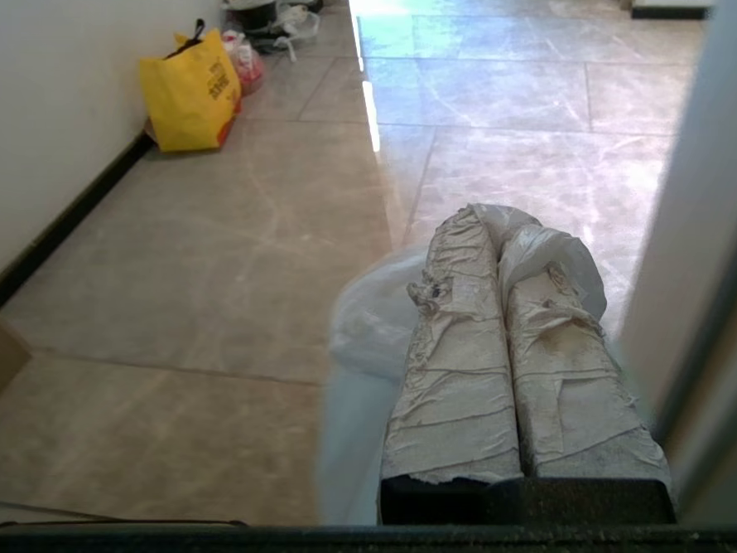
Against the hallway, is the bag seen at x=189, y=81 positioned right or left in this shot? left
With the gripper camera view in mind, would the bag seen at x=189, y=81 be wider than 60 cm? no
